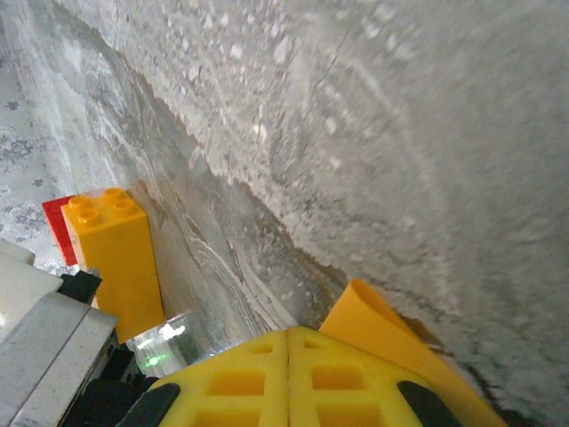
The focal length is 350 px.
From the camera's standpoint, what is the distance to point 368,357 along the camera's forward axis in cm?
7.2

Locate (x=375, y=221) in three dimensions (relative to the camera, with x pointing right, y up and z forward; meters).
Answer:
(0.016, -0.001, 0.062)

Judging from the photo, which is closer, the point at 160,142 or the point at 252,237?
the point at 252,237

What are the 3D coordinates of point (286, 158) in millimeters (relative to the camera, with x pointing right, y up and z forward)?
(0, 12, 76)

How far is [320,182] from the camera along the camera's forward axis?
7.0cm

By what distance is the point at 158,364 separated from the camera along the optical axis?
0.862 feet

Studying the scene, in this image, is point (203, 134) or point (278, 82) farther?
point (203, 134)

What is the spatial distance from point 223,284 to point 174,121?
0.191 feet

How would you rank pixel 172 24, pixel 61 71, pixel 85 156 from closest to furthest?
pixel 172 24 → pixel 61 71 → pixel 85 156

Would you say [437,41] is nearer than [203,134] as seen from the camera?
Yes

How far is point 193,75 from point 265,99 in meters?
0.03

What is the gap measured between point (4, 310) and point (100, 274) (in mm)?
73

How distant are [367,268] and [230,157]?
4.8 cm

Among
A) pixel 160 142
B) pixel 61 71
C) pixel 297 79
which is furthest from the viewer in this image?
pixel 61 71

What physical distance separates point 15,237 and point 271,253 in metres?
0.60

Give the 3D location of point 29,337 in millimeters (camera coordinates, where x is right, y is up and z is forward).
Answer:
(-70, -34, 94)

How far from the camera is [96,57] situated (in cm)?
15.8

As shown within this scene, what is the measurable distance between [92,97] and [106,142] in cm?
2.4

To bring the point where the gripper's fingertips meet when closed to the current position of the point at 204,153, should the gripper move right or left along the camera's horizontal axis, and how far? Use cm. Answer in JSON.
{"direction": "left", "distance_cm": 2.5}

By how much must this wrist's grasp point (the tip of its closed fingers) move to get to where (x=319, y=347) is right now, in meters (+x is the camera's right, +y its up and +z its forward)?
(0.007, 0.005, -0.015)

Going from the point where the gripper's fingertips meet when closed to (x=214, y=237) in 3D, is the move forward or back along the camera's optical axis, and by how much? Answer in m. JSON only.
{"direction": "forward", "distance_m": 0.024}

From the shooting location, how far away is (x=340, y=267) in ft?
0.24

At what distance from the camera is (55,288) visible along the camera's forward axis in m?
0.11

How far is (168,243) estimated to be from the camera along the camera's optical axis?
0.16m

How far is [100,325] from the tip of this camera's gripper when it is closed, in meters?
0.06

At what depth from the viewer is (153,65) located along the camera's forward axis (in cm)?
11.4

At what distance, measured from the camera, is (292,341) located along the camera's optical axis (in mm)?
81
